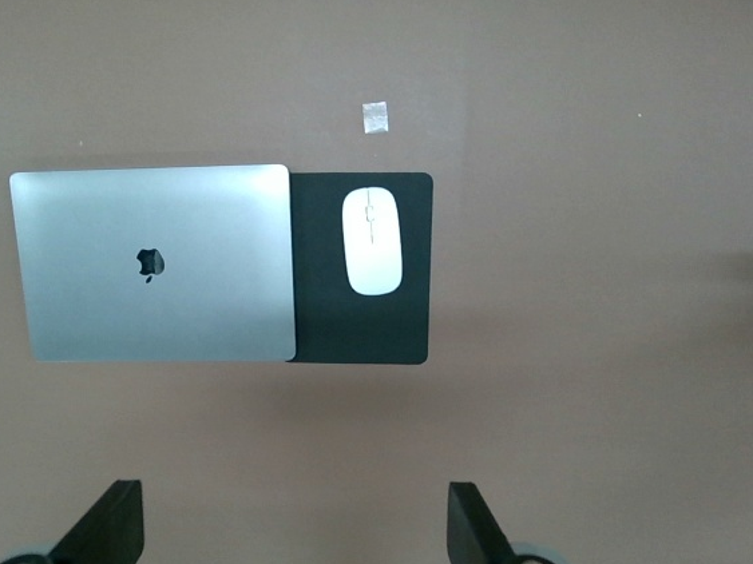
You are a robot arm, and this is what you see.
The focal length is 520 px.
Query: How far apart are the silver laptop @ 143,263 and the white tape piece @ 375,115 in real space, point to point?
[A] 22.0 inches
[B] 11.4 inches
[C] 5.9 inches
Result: B
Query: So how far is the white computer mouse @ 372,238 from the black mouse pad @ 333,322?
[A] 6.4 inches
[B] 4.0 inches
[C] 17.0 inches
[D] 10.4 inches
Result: B
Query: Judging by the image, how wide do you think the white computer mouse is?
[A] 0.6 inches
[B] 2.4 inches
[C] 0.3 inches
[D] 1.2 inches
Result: B
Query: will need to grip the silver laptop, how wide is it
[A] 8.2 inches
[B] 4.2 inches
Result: A
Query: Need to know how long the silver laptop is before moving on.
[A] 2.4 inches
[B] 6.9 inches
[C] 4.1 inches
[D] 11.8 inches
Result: D
